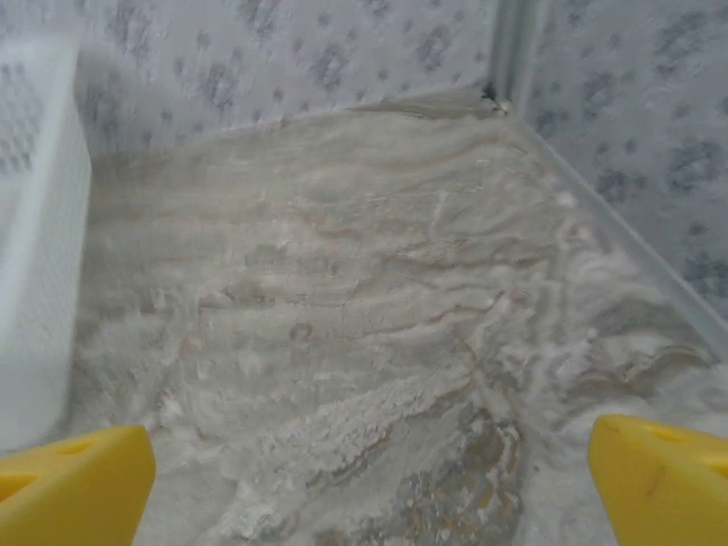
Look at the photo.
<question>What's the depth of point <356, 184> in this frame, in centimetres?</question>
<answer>38.2cm.</answer>
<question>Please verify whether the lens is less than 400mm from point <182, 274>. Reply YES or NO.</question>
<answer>YES.</answer>
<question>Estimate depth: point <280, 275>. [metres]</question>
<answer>0.317m.</answer>
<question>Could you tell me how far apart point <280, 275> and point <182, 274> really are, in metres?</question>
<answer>0.073m.</answer>
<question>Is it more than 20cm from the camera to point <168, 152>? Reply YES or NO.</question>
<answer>YES.</answer>
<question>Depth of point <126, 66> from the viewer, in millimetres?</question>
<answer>409mm.</answer>
